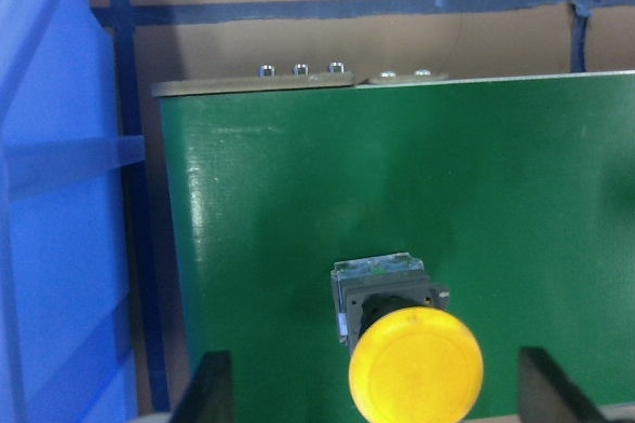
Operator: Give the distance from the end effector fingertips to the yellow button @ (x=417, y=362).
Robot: 1.9 cm.
